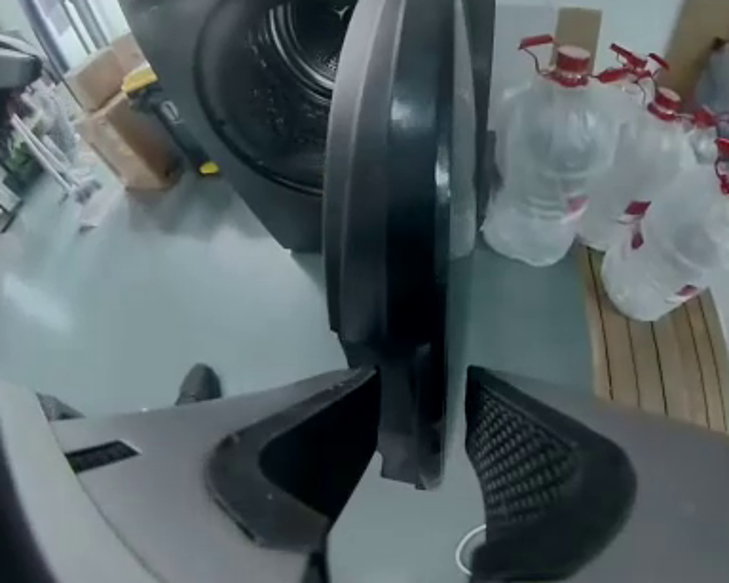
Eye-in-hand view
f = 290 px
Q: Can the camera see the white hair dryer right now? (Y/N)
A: N
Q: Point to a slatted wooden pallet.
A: 663,376
